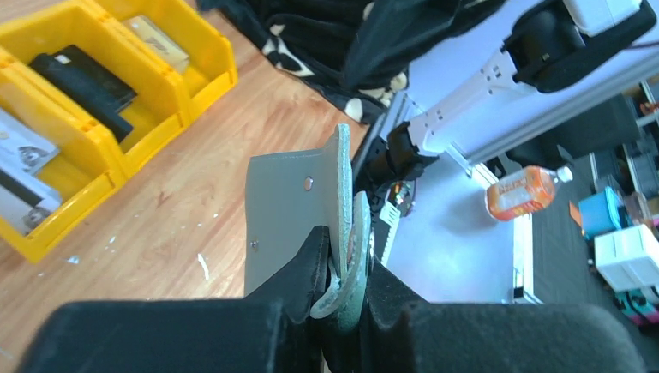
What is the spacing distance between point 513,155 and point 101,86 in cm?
235.2

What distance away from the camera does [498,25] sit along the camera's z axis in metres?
0.753

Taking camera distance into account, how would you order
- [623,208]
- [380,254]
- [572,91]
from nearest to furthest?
[380,254] → [572,91] → [623,208]

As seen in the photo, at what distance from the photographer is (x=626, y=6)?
0.347 meters

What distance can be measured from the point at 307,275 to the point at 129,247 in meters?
0.409

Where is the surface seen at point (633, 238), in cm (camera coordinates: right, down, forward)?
(279.6, 48.0, 324.7)

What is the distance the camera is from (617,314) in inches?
132.59

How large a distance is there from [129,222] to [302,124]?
0.335m

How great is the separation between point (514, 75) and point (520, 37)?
0.045 m

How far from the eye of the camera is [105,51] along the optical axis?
461 millimetres

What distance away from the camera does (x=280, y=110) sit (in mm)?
659

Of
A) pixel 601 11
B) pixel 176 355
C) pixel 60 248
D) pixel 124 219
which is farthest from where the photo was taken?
pixel 124 219

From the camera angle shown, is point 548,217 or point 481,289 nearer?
point 481,289

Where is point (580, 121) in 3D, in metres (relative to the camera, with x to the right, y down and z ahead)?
(1.574, -0.408, 2.241)

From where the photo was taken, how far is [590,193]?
4.260 m

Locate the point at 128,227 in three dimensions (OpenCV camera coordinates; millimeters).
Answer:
(-235, 48, 441)

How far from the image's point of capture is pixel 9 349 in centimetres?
34.3

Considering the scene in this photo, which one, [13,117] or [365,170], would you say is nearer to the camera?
[13,117]

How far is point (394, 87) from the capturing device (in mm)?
806

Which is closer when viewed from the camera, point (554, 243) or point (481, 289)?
point (481, 289)

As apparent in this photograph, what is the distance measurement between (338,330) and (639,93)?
597.7cm

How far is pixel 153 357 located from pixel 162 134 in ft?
1.593

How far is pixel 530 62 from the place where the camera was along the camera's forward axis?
1.414 feet
